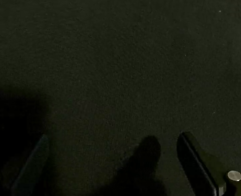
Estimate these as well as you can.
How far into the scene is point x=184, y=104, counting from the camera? Roughly 5.4 inches.
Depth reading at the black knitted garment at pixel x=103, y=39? Roughly 5.1 inches.
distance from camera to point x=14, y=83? Roughly 4.3 inches.
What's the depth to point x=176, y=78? Roughly 5.5 inches.
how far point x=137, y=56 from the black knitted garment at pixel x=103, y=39 Roughly 1.0 inches.
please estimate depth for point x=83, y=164 Roughly 4.5 inches.
